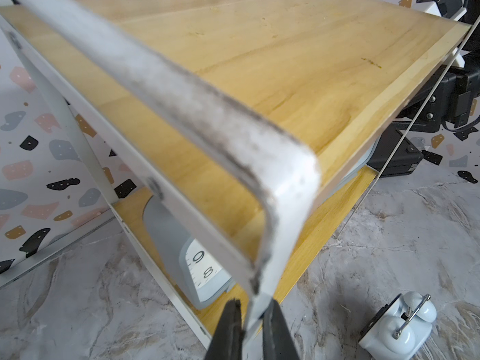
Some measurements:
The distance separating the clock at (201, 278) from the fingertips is 3.1 in.
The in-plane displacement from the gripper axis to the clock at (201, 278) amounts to 1.5 in to the left and 1.7 in down.
